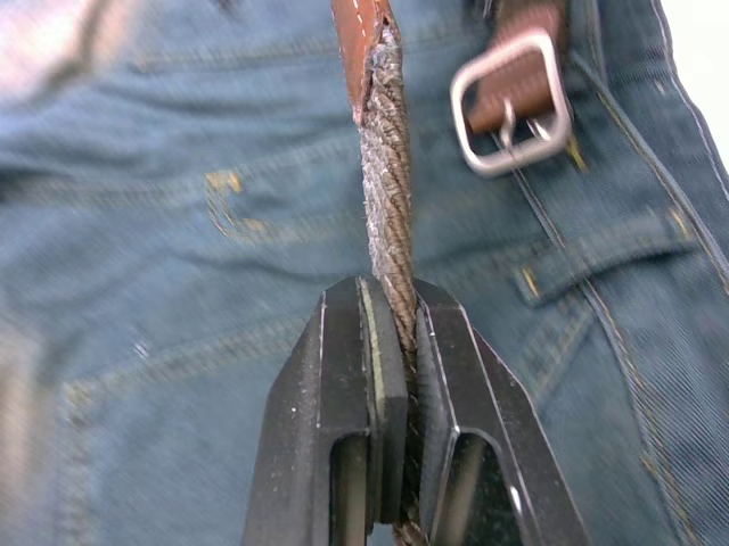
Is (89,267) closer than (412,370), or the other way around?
(412,370)

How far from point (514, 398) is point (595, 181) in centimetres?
14.6

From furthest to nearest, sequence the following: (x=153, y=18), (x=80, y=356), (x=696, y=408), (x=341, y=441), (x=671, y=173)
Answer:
(x=153, y=18)
(x=80, y=356)
(x=671, y=173)
(x=696, y=408)
(x=341, y=441)

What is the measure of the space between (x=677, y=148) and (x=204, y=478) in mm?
242

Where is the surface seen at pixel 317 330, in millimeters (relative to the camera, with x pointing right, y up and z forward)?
(-7, -10, 71)

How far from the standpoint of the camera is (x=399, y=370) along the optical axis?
0.216 ft

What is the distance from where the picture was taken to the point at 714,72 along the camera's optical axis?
20.1 cm

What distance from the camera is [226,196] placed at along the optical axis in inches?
9.09

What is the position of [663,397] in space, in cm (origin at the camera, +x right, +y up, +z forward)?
(9.8, -4.1, 14.3)

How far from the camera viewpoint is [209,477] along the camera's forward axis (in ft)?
0.61

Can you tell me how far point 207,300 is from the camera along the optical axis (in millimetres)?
213

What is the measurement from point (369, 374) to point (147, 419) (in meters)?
0.17

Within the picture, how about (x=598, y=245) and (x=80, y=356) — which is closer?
(x=598, y=245)

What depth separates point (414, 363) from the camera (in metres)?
0.07

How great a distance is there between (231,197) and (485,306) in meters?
0.14

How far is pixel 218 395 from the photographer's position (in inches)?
7.72

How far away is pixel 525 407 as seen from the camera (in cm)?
6.3
